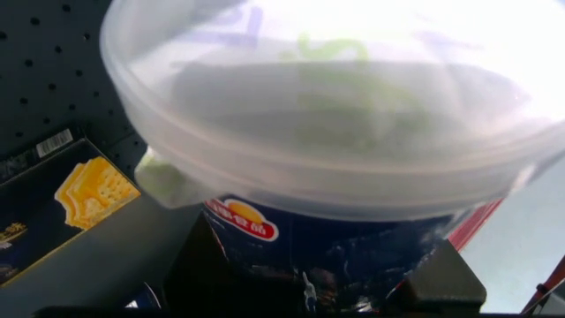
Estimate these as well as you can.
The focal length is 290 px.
- Estimate the distance from the camera to the surface at 84,154. Use centimeters.
- Approximately 25.9 centimetres.
- Estimate the distance from the camera to the surface at 44,71. Use centimeters.
- Approximately 23.7 centimetres.
- Estimate the distance from the camera to the surface at 112,226. Use centimeters.
- Approximately 31.3 centimetres.
- Estimate the distance from the camera to the surface at 108,162. Use centimeters.
- Approximately 28.0 centimetres.
- Estimate the distance from the camera to the surface at 90,133. Use centimeters.
- Approximately 27.7 centimetres.
- Estimate the distance from the camera to the surface at 34,226. Use centimeters.
- Approximately 27.0 centimetres.
